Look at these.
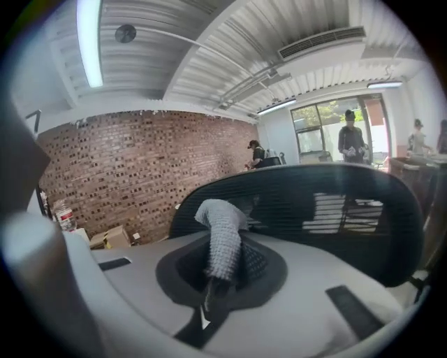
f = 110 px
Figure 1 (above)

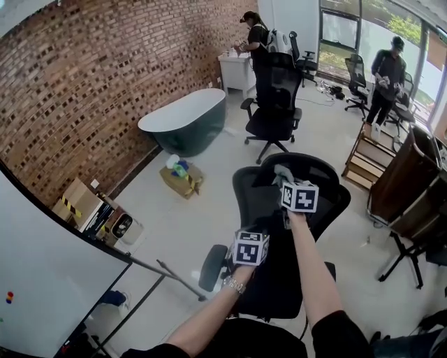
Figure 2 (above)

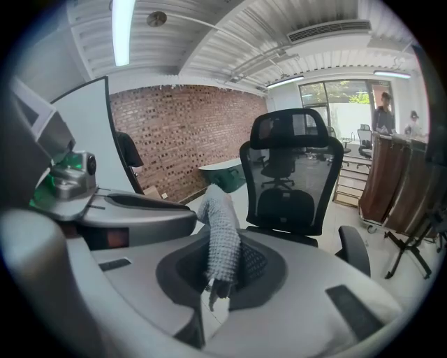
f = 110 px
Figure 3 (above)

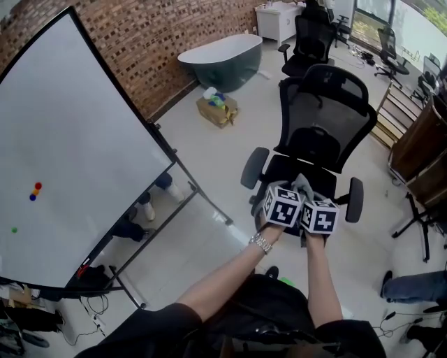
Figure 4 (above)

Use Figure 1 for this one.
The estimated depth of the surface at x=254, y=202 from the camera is 0.11 m.
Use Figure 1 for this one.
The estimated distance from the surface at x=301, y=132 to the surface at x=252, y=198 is 4.01 m.
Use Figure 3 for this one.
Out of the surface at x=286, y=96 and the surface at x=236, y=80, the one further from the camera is the surface at x=286, y=96.
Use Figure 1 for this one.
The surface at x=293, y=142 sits 3.06 m from the camera.
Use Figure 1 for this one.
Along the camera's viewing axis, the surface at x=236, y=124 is 2.88 m out.
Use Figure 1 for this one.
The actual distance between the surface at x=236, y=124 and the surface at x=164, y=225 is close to 3.02 m.
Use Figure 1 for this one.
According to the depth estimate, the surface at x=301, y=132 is 2.86 m from the camera.
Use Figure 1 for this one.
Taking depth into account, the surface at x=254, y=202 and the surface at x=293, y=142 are 3.91 m apart.
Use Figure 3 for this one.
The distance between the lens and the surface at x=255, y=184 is 0.57 m.
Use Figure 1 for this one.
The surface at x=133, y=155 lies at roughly 1.27 m from the camera.
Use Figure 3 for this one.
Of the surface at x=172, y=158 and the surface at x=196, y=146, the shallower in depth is the surface at x=172, y=158.
